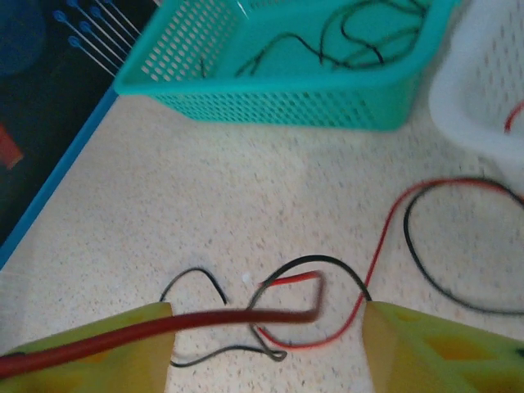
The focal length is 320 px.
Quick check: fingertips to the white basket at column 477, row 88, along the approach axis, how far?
Approximately 0.12 m
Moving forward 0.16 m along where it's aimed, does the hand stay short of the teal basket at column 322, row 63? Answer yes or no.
Yes
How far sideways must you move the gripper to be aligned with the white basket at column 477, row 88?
0.12 m to the right
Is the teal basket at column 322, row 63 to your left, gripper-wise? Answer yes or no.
No
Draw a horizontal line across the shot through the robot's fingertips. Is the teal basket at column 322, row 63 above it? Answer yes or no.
Yes
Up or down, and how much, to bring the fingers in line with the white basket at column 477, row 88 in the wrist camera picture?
0.05 m up
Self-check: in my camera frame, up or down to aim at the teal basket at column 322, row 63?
Up
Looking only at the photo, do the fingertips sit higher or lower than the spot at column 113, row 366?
Higher
